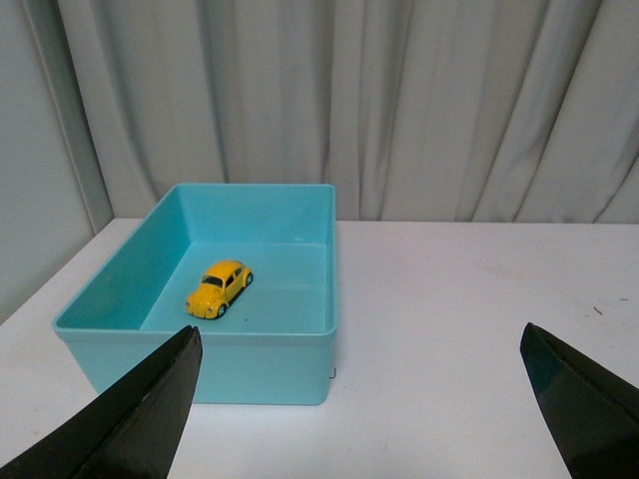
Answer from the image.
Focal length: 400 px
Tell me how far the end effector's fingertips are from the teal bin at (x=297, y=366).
9.8 inches

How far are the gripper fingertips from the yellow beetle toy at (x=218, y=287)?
14.9 inches

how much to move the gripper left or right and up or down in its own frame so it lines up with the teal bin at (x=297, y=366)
1.1 inches left; 7.3 inches down

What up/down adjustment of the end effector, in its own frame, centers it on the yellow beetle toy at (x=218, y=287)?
7.9 inches down

